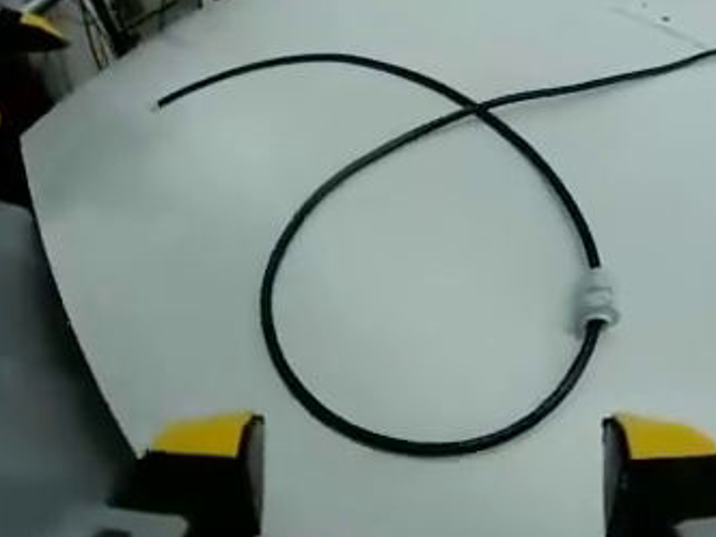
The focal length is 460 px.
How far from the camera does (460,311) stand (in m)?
0.228

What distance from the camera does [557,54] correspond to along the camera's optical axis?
1.108 ft

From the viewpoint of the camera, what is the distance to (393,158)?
0.297m

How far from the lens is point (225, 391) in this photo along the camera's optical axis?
0.227 metres

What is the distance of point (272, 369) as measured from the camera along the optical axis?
0.755 ft

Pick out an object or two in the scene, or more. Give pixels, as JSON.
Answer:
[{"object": "cable gland", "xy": [591, 315]}]

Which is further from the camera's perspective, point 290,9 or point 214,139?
point 290,9

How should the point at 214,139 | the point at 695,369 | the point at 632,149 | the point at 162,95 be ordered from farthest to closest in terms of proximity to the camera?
the point at 162,95 > the point at 214,139 > the point at 632,149 > the point at 695,369

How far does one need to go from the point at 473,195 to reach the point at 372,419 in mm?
146

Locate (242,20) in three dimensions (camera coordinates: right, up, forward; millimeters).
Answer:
(-151, 290, 478)

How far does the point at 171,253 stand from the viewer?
0.288 meters

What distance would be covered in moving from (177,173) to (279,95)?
0.356 feet

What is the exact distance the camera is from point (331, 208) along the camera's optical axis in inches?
11.11

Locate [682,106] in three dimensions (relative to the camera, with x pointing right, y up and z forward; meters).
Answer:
(0.257, 0.127, 0.279)

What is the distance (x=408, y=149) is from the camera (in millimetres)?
300

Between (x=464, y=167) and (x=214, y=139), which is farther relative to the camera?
(x=214, y=139)

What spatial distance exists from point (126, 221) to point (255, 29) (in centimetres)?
27.5

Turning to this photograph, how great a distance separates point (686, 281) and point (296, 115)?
0.985 ft
